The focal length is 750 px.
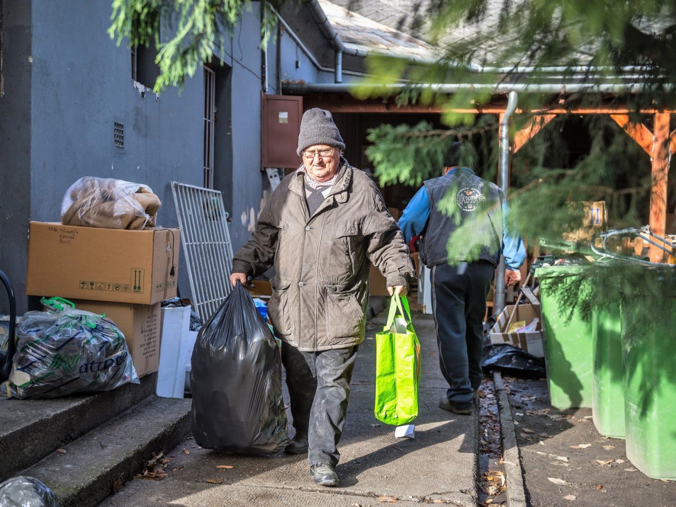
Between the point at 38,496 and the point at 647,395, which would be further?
the point at 647,395

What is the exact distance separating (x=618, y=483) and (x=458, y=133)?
281 cm

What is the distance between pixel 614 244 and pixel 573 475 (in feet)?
8.35

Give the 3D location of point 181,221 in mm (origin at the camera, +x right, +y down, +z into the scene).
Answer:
(-1486, -302, 7095)

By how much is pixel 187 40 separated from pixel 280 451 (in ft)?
12.4

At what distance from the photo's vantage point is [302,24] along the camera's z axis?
1192 centimetres

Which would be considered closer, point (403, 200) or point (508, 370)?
point (508, 370)

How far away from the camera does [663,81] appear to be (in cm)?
220

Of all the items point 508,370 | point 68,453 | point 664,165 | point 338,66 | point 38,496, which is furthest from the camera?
point 338,66

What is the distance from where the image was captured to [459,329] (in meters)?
5.18

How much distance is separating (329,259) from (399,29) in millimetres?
1681

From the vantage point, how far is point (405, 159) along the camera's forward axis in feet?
7.34

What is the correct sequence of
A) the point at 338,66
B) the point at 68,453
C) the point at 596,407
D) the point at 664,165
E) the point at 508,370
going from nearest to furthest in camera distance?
the point at 664,165 < the point at 68,453 < the point at 596,407 < the point at 508,370 < the point at 338,66

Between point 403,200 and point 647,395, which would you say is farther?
point 403,200

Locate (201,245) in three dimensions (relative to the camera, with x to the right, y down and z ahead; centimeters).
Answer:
(-138, -8, 756)

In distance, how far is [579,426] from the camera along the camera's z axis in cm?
540

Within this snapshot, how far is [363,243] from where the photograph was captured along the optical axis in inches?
157

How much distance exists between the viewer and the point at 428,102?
2.13m

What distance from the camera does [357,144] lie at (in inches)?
626

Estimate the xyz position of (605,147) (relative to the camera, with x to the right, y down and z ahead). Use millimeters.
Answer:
(793, -316, 2237)

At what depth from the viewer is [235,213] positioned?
914 cm

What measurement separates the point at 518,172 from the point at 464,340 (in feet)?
9.67

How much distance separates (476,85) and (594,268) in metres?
0.71
